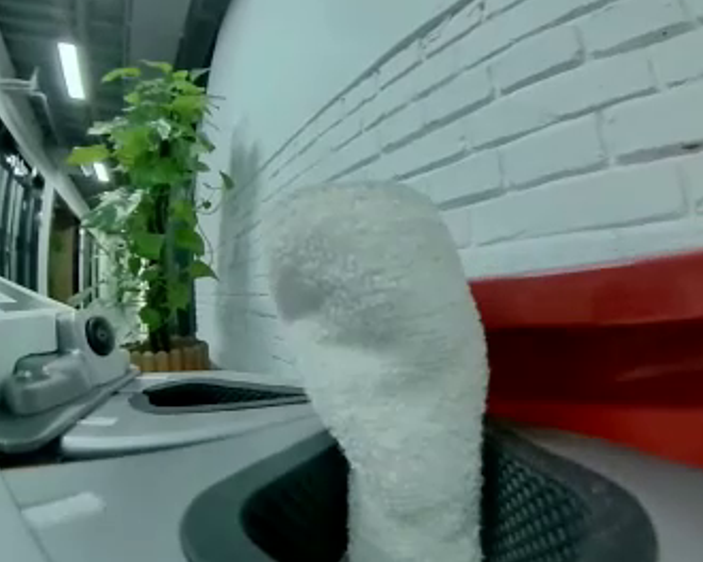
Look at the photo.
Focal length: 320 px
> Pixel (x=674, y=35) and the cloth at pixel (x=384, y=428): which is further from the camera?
Pixel (x=674, y=35) is the more distant one.
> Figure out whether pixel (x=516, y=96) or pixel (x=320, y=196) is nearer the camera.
Pixel (x=320, y=196) is closer to the camera.
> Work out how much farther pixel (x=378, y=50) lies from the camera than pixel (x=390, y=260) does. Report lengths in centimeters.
It's 47.3 centimetres farther away.
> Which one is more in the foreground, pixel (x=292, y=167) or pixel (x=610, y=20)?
It looks like pixel (x=610, y=20) is nearer.
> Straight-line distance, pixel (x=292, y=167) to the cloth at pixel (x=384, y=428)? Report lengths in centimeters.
Roughly 90.3 centimetres in a straight line.
